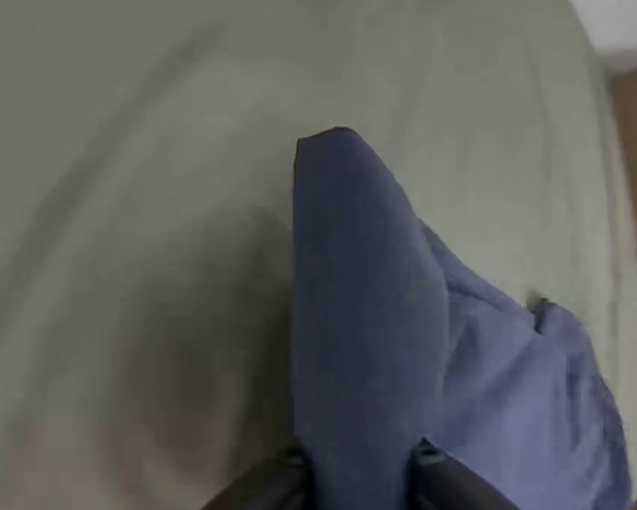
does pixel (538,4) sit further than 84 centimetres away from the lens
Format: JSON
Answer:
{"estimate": false}
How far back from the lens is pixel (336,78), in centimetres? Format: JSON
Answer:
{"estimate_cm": 16.7}
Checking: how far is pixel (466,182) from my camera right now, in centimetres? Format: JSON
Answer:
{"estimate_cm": 23.0}
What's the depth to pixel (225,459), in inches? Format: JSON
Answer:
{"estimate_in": 4.5}
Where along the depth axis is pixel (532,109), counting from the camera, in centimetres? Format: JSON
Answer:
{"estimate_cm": 34.7}
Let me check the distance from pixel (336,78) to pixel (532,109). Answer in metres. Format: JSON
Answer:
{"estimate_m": 0.269}
